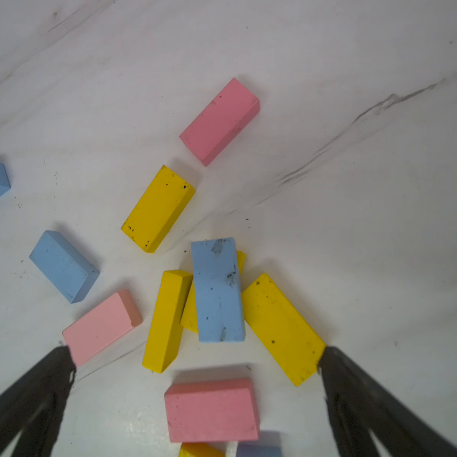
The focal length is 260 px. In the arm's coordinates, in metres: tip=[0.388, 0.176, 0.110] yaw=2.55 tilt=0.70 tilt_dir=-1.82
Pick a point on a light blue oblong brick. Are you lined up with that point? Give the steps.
Light blue oblong brick: pixel (217, 288)
Spot straight below the gripper: (224, 328)
Offset right in the picture ≈ -0.004 m
Offset up in the picture ≈ 0.022 m
Picture right, in the arm's axes = (cos(yaw), sin(yaw)) = (cos(2.55), sin(2.55)) = (-0.830, 0.558)
Picture up, in the arm's axes = (-sin(yaw), cos(yaw)) = (-0.558, -0.830)
Move = offset right × picture right + offset up × picture up = -0.004 × (-0.830, 0.558) + 0.022 × (-0.558, -0.830) = (-0.009, -0.020) m
New position = tip + move = (0.388, 0.176) + (-0.009, -0.020) = (0.379, 0.156) m
Distance to move = √((-0.009)² + (-0.020)²) = 0.022 m
Lined up (within 0.02 m)? 0.022 ≥ 0.02, so no
